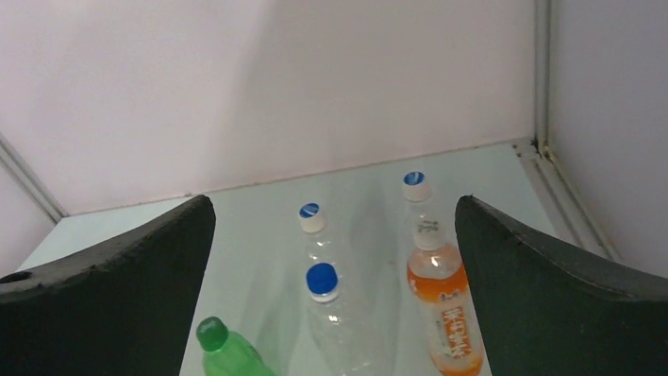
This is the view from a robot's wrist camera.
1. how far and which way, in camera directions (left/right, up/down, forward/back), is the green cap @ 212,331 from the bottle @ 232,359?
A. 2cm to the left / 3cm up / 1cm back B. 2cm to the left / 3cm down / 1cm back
A
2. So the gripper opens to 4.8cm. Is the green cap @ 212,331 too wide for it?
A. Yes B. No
B
